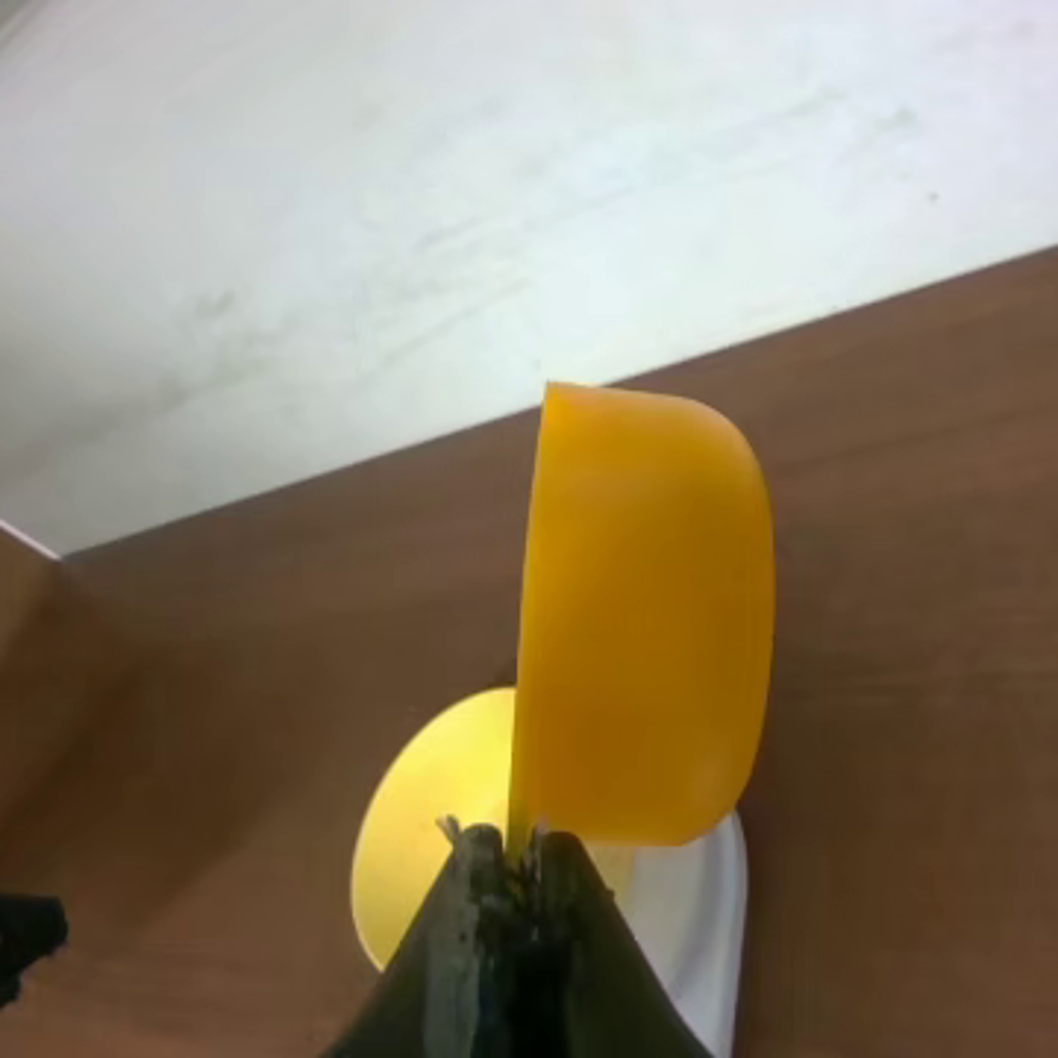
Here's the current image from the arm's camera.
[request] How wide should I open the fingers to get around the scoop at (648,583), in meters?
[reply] 0.032 m, roughly.
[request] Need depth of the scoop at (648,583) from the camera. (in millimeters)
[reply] About 117 mm.
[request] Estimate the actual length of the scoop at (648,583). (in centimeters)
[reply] Around 5.8 cm long.
